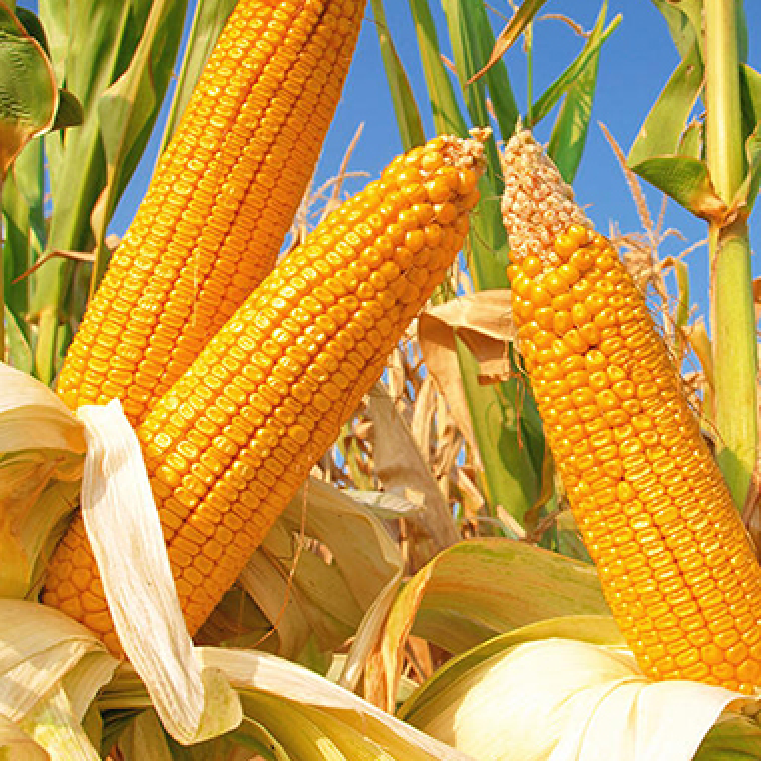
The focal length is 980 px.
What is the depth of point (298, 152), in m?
0.389
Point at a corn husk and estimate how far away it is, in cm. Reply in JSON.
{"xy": [146, 582], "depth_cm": 29.3}
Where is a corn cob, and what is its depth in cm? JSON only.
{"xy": [630, 444], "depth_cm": 34.3}
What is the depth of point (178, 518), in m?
0.330
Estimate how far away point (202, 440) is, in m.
0.332
